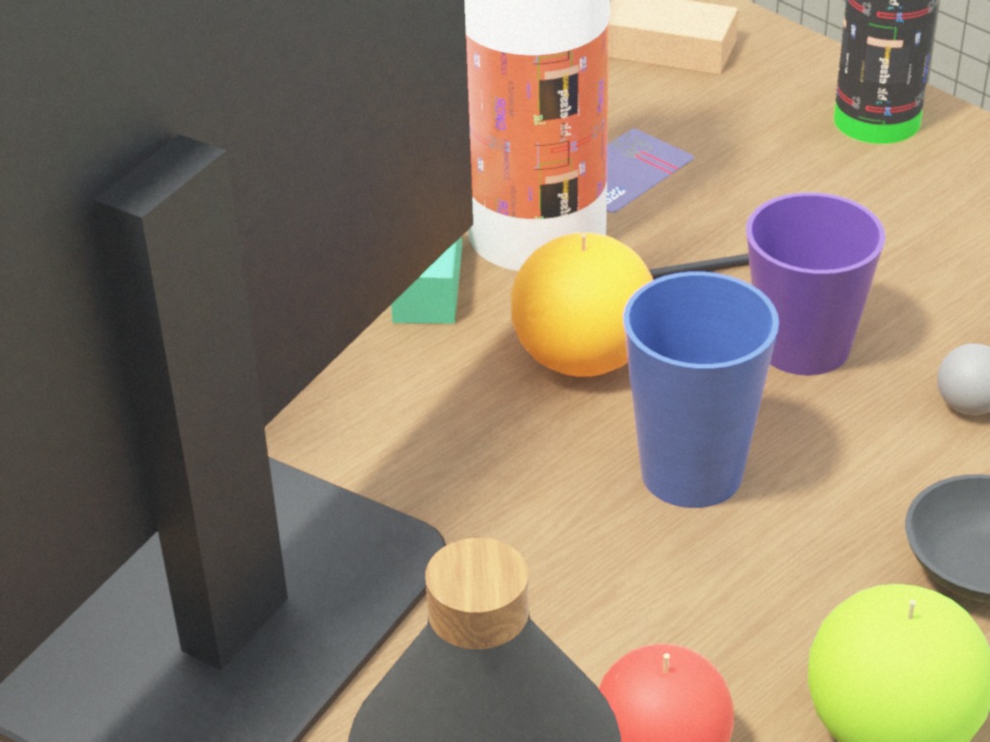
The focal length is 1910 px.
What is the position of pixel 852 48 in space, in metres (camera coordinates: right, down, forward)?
(0.235, -0.212, 1.252)

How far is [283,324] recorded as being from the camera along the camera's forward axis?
925mm

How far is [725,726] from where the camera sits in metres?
0.857

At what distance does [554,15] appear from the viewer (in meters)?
1.069

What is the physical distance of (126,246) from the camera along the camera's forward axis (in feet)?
2.527

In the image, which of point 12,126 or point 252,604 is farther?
point 252,604

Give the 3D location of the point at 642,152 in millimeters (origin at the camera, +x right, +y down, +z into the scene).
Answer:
(99, -147, 1281)

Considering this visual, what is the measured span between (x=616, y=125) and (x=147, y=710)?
57.6 centimetres

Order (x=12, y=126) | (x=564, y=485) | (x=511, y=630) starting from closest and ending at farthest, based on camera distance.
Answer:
(x=511, y=630) < (x=12, y=126) < (x=564, y=485)

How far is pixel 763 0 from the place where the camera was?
2.438m

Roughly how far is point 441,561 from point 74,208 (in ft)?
0.905

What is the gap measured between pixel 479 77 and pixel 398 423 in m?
0.208

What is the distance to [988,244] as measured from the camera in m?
1.193

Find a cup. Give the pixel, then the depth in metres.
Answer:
(814,295), 1.052 metres

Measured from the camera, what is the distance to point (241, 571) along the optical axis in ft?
2.995

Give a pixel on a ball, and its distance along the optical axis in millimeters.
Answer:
[966, 379], 1046 millimeters

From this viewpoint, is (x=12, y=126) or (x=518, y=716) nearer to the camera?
(x=518, y=716)

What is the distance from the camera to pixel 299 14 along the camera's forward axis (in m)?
0.850

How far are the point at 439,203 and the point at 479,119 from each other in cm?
12.3
